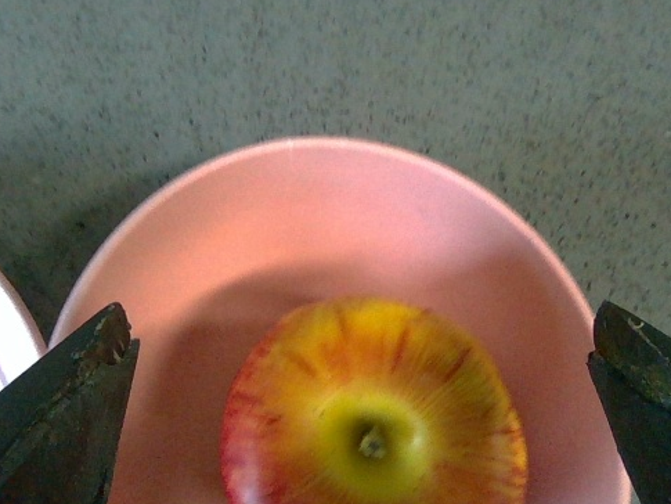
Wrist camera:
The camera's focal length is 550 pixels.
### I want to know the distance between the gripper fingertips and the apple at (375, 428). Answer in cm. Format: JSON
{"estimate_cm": 2.9}

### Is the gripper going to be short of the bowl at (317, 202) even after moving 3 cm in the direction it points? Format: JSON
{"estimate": true}

